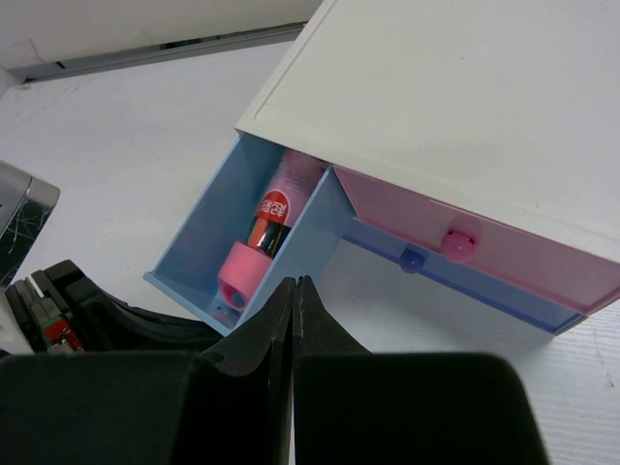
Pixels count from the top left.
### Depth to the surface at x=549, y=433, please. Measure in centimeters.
roughly 26.1 cm

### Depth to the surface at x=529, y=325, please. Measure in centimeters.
roughly 29.1 cm

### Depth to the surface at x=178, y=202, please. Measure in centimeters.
roughly 46.2 cm

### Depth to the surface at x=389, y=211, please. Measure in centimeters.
roughly 23.1 cm

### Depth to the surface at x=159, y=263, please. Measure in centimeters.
roughly 23.9 cm

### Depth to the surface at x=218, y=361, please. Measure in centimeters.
roughly 6.9 cm

